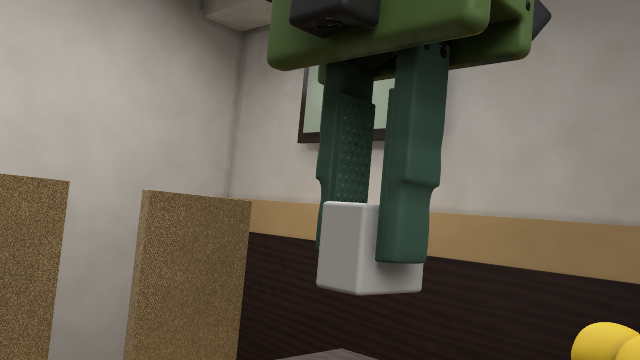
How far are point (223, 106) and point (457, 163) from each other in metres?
1.94

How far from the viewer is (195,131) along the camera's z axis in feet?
12.61

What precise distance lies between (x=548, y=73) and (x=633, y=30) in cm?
37.1

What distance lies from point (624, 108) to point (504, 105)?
0.53 meters

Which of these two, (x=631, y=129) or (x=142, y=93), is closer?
(x=631, y=129)

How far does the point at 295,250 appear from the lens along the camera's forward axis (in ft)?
11.03

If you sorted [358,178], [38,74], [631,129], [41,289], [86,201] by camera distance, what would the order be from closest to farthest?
1. [358,178]
2. [41,289]
3. [631,129]
4. [38,74]
5. [86,201]

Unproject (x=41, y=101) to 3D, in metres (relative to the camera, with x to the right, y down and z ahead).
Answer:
(-1.583, -0.446, 3.095)

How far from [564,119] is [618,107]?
0.723 feet

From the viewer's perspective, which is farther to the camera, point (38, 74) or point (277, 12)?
point (38, 74)

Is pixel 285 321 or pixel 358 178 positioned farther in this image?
pixel 285 321

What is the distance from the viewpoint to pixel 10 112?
298.0 centimetres

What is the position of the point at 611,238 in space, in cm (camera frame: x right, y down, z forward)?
(115.5, 23.2, 215.6)

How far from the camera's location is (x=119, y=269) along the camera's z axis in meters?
3.45

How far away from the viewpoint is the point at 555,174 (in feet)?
7.98

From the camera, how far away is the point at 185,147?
3786mm

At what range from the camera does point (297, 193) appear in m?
3.54

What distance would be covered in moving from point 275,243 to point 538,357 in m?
1.73

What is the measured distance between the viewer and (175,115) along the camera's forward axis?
3724 mm

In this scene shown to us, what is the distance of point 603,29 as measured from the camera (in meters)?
2.36

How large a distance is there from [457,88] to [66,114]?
7.333 ft

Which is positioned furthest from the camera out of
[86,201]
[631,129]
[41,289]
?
[86,201]

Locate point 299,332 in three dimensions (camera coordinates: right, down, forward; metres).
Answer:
(-0.123, 0.914, 3.261)
